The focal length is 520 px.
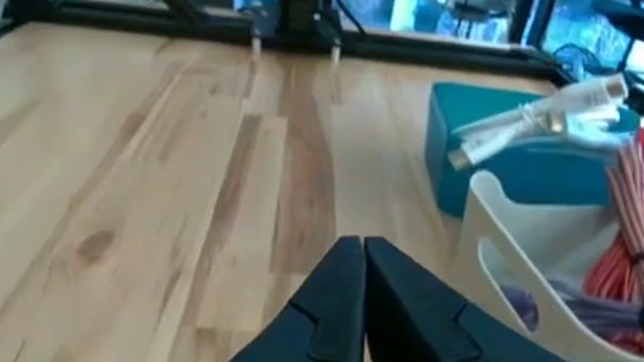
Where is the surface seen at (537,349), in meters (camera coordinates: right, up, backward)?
(0.026, -0.020, -0.063)

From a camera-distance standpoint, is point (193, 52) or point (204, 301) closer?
point (204, 301)

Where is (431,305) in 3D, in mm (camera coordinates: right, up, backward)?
(15, -18, -74)

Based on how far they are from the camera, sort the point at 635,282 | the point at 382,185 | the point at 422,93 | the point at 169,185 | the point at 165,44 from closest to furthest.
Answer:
the point at 635,282 < the point at 169,185 < the point at 382,185 < the point at 422,93 < the point at 165,44

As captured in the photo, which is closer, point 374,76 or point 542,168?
point 542,168

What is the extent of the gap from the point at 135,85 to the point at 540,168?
1.310ft

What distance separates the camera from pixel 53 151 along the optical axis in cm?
40.6

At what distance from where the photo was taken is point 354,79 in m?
0.630

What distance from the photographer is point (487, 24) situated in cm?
300.8

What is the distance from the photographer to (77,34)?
652 mm

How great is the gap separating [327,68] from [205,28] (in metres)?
0.176

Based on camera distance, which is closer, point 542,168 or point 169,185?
point 542,168

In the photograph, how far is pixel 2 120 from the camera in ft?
1.437

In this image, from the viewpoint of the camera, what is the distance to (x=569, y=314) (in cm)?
20.4

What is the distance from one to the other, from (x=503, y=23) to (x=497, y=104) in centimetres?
279.3

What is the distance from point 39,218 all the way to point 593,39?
3766 millimetres

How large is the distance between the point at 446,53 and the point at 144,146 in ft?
1.506

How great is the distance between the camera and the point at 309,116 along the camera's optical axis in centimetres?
52.2

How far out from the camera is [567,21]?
11.123 ft

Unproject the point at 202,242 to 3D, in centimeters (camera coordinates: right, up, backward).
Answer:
(-7.7, -3.9, -33.4)

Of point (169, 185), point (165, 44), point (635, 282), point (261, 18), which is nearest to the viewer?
point (635, 282)

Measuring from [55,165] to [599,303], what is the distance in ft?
1.214

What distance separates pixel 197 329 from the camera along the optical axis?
0.273m
